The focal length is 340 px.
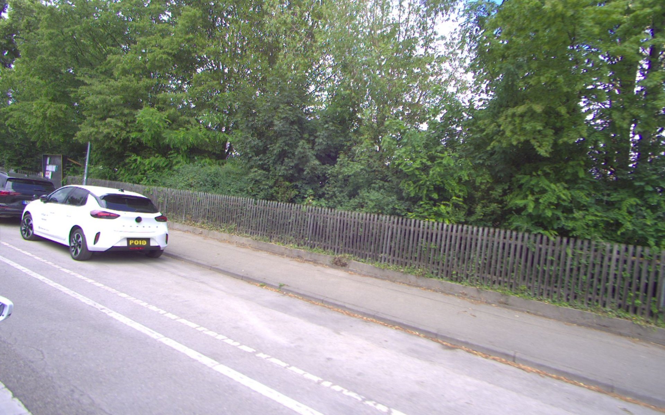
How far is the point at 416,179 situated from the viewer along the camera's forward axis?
8196mm

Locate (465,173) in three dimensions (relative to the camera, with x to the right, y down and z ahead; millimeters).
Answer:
(2888, -928, 7500)

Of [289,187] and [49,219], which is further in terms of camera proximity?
[289,187]

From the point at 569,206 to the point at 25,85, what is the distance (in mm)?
25612

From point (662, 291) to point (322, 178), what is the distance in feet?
26.6

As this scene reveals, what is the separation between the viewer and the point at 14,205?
9.56 m

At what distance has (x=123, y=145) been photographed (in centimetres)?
1551

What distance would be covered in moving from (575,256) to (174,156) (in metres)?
13.5

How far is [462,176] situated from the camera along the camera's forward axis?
7.53 meters

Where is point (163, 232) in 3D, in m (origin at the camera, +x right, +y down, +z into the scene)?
(-3.83, 0.34, 7.67)

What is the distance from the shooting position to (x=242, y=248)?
10138 millimetres

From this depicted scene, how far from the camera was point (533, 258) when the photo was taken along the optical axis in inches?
313

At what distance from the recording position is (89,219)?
6663 mm

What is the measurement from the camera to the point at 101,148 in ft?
48.7

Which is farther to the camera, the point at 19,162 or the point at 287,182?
the point at 19,162

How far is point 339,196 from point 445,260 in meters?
3.42

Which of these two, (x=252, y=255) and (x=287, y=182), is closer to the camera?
(x=252, y=255)

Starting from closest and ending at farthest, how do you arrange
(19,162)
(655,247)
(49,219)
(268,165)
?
1. (655,247)
2. (49,219)
3. (268,165)
4. (19,162)

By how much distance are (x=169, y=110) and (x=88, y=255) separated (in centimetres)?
1028

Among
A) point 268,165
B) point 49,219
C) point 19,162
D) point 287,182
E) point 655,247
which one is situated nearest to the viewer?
point 655,247

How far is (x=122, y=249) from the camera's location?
6879mm

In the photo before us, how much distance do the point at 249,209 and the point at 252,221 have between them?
37 centimetres

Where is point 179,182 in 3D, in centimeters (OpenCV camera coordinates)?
(-597, -127, 1317)
